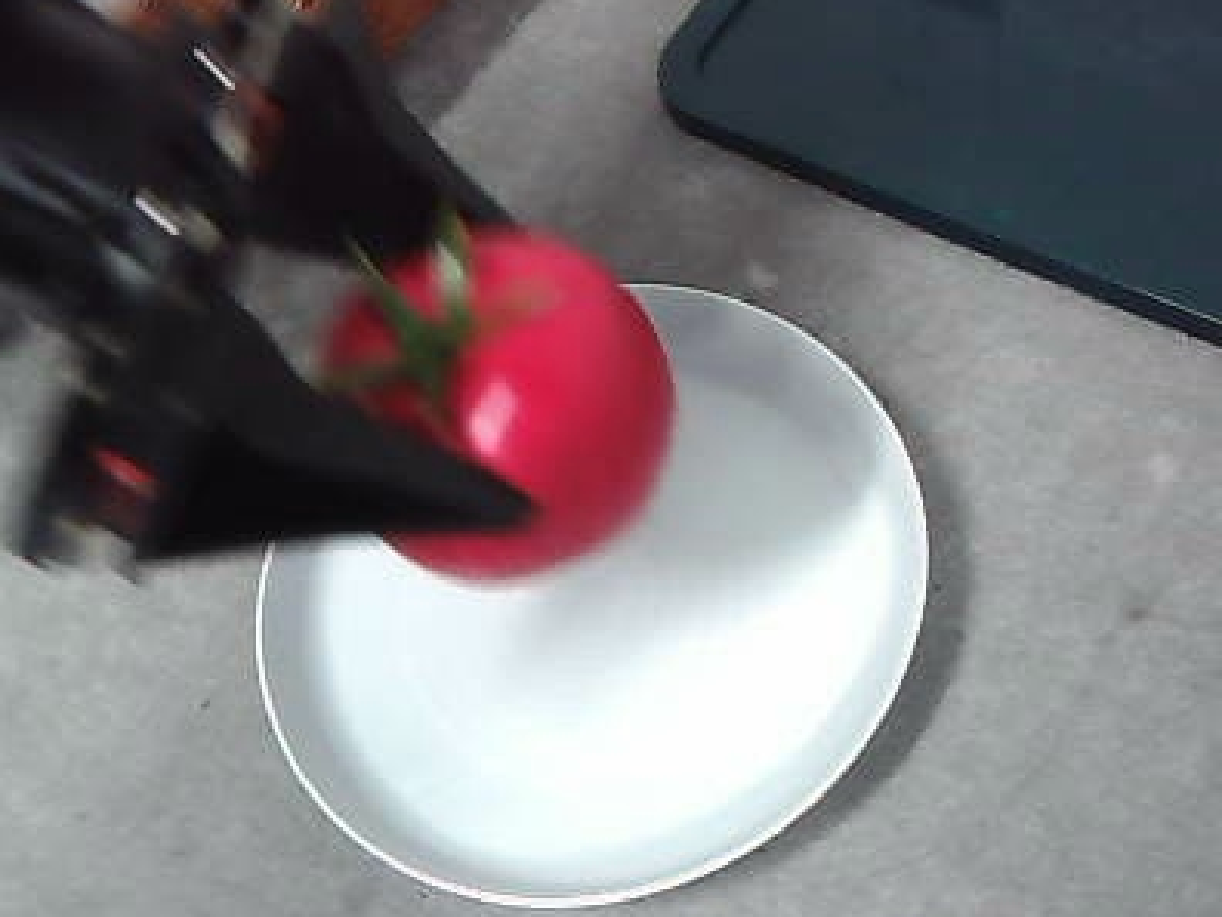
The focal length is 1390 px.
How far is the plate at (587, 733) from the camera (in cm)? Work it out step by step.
Actual size: about 18.0 cm
Edges: (340, 826), (889, 427)
Size in the image = sqrt((889 - 340)^2 + (826 - 427)^2) = 679 px
Distance = focal length * actual size / size in the image = 1390 * 18.0 / 679 = 36.8 cm
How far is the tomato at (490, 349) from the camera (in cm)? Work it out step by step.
Actual size: about 7.5 cm
Edges: (447, 235), (570, 558)
Size in the image = sqrt((570 - 447)^2 + (558 - 235)^2) = 346 px
Distance = focal length * actual size / size in the image = 1390 * 7.5 / 346 = 30.1 cm
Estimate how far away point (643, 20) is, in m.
0.47
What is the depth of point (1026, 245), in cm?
38.5
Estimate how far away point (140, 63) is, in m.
0.25
